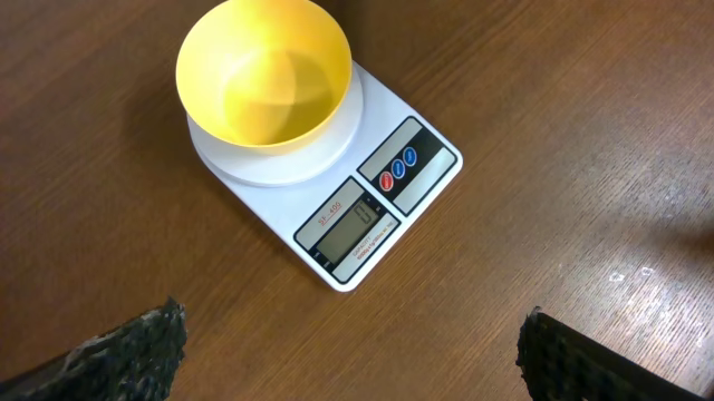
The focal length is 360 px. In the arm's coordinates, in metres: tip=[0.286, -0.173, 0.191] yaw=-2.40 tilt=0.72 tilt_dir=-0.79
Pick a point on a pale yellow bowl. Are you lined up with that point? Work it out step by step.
Pale yellow bowl: pixel (264, 72)
Going straight down, the gripper lands at: (362, 309)
Offset right in the picture ≈ -0.081 m
Offset up in the picture ≈ 0.184 m
Picture right, in the arm's axes = (cos(yaw), sin(yaw)) = (cos(-2.40), sin(-2.40)) = (-0.737, -0.675)
Picture up, in the arm's axes = (-sin(yaw), cos(yaw)) = (0.675, -0.737)
Move = offset right × picture right + offset up × picture up = -0.081 × (-0.737, -0.675) + 0.184 × (0.675, -0.737) = (0.184, -0.081) m
Target = tip + move = (0.286, -0.173) + (0.184, -0.081) = (0.470, -0.254) m
Distance to move = √(0.184² + (-0.081)²) = 0.201 m
Lined up (within 0.02 m)? 0.201 ≥ 0.02, so no
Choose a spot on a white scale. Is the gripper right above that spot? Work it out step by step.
White scale: pixel (379, 201)
Going straight down, the gripper lands at: (362, 309)
Offset right in the picture ≈ 0.013 m
Offset up in the picture ≈ 0.085 m
Picture right, in the arm's axes = (cos(yaw), sin(yaw)) = (cos(-2.40), sin(-2.40)) = (-0.737, -0.675)
Picture up, in the arm's axes = (-sin(yaw), cos(yaw)) = (0.675, -0.737)
Move = offset right × picture right + offset up × picture up = 0.013 × (-0.737, -0.675) + 0.085 × (0.675, -0.737) = (0.048, -0.071) m
Target = tip + move = (0.286, -0.173) + (0.048, -0.071) = (0.334, -0.244) m
Distance to move = √(0.048² + (-0.071)²) = 0.086 m
Lined up (within 0.02 m)? 0.086 ≥ 0.02, so no
